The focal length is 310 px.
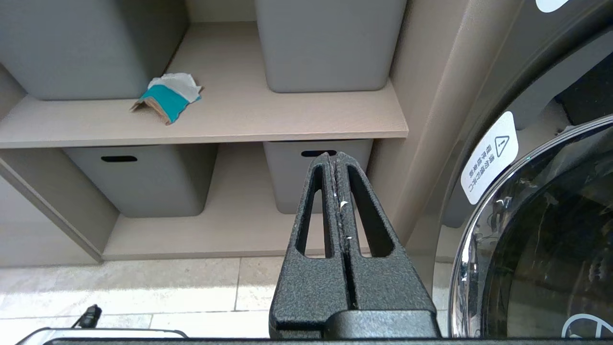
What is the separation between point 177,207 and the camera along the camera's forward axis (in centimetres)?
88.1

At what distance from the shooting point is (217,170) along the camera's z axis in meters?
1.042

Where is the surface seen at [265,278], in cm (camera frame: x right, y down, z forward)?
(-12.2, 28.9, 84.8)

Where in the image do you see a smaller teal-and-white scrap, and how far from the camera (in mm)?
[168, 97], 581 mm

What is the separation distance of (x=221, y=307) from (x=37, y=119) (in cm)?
57.8

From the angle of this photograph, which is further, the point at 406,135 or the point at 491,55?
the point at 406,135

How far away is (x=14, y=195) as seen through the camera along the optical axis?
0.601 m

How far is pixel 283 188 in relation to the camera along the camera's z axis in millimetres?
842

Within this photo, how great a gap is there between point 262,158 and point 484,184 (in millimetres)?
848

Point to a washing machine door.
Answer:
(541,240)

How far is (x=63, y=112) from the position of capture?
581 millimetres

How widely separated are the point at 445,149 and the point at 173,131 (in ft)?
1.581

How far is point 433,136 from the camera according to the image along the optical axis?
51.3 cm

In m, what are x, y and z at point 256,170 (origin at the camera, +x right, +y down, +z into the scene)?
(-0.178, -0.011, 1.039)

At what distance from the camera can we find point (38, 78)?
54.0 centimetres

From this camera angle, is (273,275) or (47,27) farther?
(273,275)

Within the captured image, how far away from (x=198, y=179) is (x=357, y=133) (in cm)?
53.6

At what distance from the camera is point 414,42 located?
1.705ft

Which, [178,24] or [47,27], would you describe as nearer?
[47,27]
